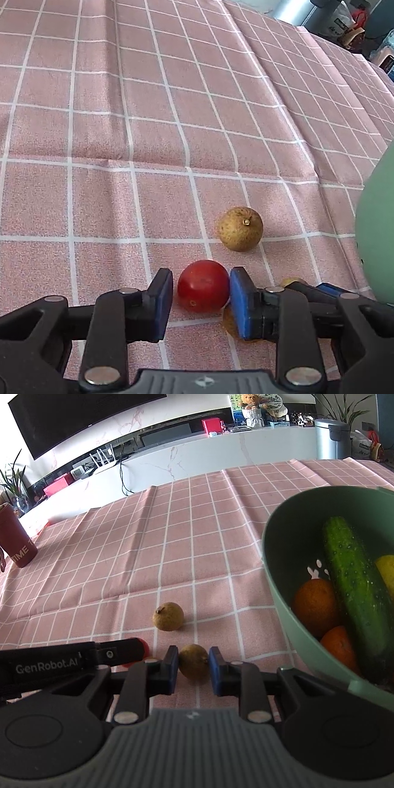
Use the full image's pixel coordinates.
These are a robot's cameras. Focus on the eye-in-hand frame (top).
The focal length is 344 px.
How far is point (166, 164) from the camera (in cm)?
22.1
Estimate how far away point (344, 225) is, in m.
0.263
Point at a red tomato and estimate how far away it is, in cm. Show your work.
Location: (202, 285)
Edge pixels: (203, 260), (203, 312)
Size in pixels = 312 − 260 = 52 px
True size ≈ 2.3 cm
Distance = focal length × true size / size in pixels = 344 × 2.3 / 52 = 15.2 cm
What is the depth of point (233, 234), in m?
0.185
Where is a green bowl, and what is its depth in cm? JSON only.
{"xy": [381, 219], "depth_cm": 20.9}
